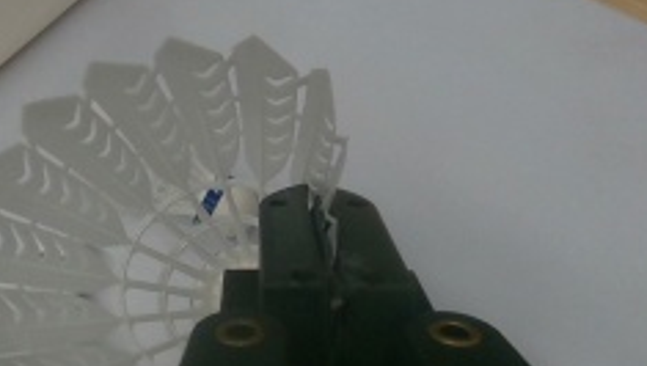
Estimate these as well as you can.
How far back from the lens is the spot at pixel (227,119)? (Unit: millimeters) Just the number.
167
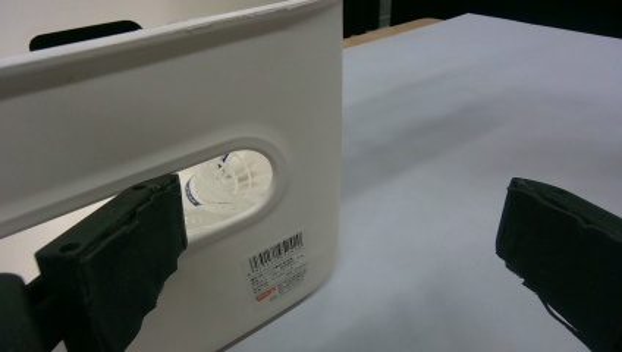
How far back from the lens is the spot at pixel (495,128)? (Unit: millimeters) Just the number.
301
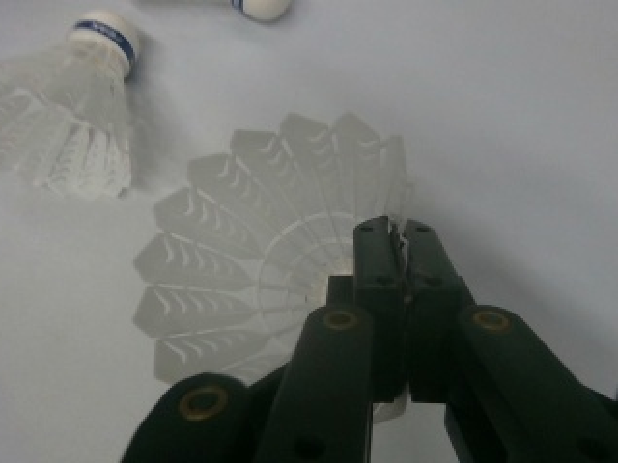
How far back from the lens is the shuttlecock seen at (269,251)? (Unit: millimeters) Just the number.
165
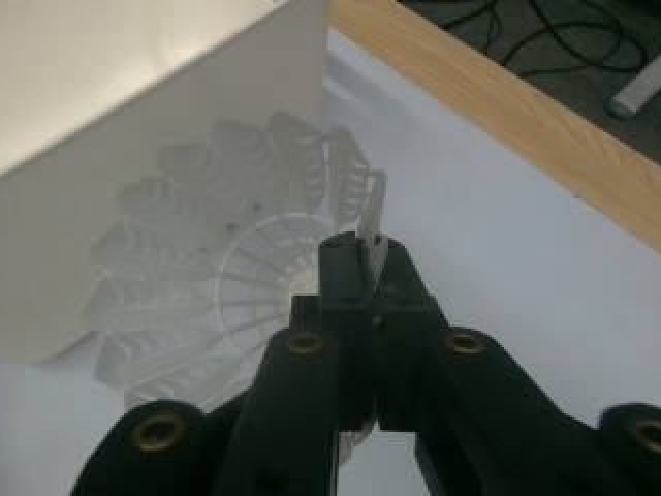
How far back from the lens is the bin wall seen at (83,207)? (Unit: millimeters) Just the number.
175
